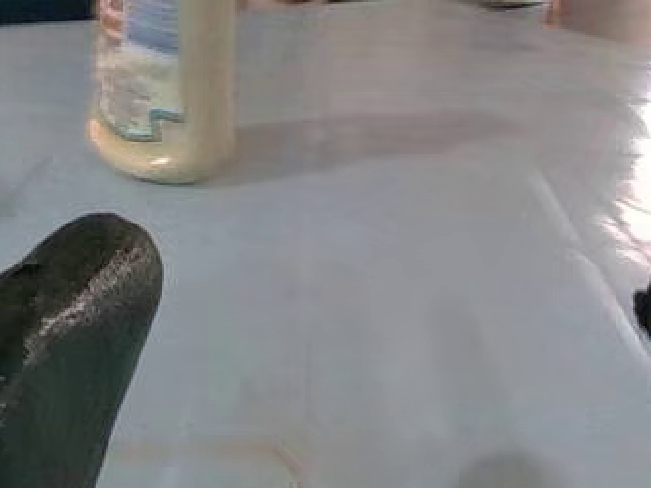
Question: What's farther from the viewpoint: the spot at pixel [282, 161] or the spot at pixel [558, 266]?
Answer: The spot at pixel [282, 161]

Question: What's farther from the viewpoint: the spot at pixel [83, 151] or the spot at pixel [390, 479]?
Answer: The spot at pixel [83, 151]

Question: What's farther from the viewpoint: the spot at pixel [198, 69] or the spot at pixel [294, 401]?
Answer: The spot at pixel [198, 69]

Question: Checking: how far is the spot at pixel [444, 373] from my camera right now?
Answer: About 20.1 cm

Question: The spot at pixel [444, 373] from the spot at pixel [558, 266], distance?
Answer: About 8.5 cm

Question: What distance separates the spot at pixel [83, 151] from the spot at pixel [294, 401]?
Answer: About 17.9 cm

